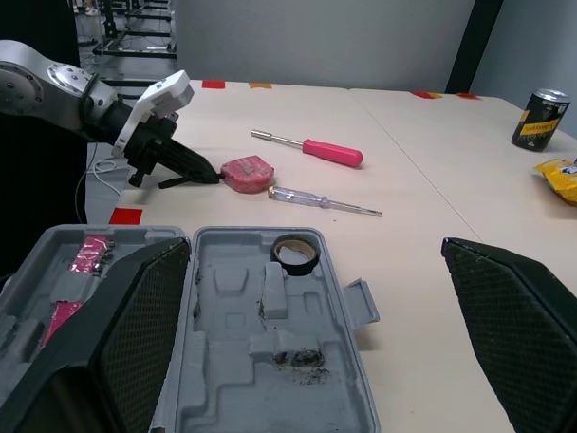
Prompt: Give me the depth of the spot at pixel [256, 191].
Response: 43.0 cm.

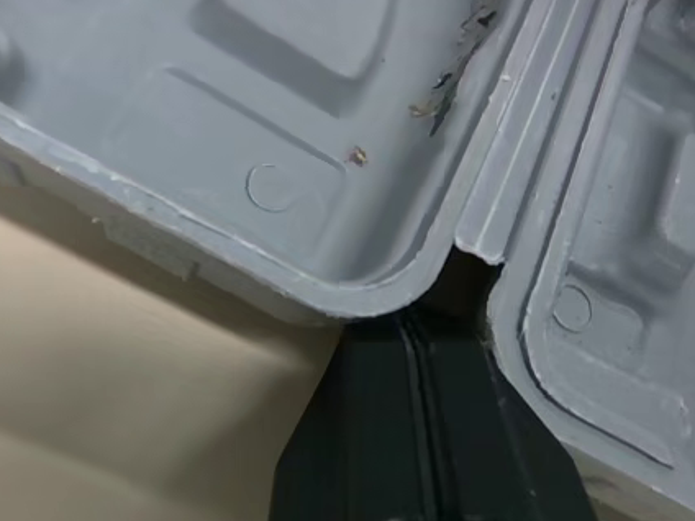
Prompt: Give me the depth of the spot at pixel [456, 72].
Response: 11.3 cm.

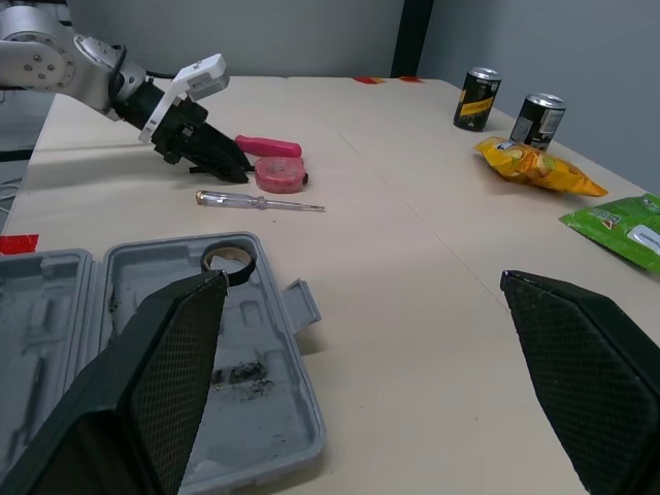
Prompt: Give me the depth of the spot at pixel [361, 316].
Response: 30.0 cm.

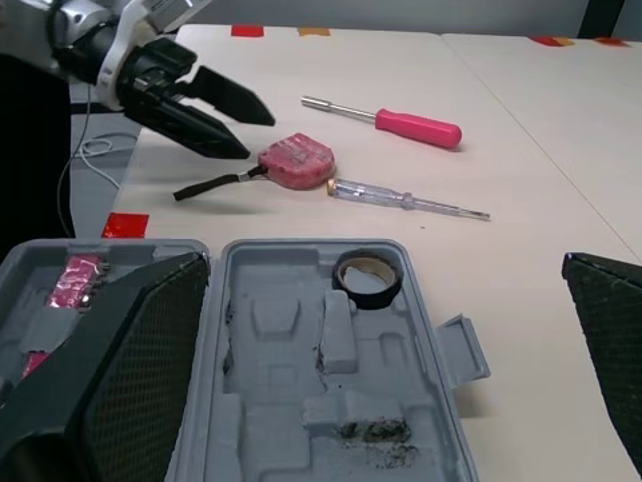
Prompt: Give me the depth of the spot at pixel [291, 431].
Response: 24.4 cm.

